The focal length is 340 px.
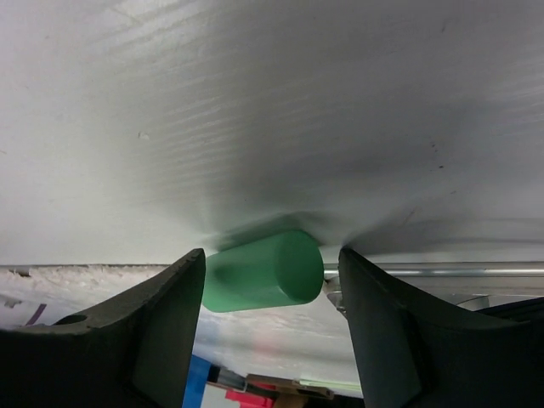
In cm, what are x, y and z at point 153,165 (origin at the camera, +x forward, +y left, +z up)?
(11.4, 4.3, 1.5)

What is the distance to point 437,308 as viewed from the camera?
80 mm

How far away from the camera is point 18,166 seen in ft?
0.446

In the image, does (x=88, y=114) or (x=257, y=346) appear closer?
(x=88, y=114)

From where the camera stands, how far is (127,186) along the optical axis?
131mm

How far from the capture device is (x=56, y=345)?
0.158ft

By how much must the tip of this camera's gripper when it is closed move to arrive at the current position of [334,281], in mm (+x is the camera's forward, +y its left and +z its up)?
(11, -28, -17)

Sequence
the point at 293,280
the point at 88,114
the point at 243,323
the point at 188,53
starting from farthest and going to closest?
1. the point at 243,323
2. the point at 293,280
3. the point at 88,114
4. the point at 188,53

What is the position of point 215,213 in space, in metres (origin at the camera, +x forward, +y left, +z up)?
(0.136, 0.026, -0.002)

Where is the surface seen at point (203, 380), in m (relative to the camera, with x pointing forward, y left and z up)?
(0.741, 0.168, -0.382)

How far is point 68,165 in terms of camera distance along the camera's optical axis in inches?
4.96

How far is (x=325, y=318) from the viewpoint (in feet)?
0.716

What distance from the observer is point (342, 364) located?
38.8cm

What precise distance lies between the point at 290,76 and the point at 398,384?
7.8 centimetres

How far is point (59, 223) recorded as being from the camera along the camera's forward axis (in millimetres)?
182

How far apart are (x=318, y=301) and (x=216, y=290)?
0.065 meters

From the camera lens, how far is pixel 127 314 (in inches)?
3.05

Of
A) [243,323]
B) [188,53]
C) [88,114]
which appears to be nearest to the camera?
[188,53]

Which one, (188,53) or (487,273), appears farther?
(487,273)

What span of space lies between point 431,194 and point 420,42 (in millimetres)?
50

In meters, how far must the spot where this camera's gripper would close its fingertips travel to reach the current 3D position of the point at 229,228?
0.023

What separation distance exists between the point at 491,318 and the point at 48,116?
0.429 feet

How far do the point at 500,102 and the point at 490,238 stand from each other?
61 mm

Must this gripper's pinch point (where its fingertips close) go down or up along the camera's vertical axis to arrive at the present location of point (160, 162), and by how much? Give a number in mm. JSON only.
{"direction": "up", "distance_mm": 33}

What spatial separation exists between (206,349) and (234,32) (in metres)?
0.583

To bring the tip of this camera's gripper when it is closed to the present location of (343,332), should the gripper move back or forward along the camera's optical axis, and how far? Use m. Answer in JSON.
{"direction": "forward", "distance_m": 0.098}

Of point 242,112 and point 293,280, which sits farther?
point 293,280
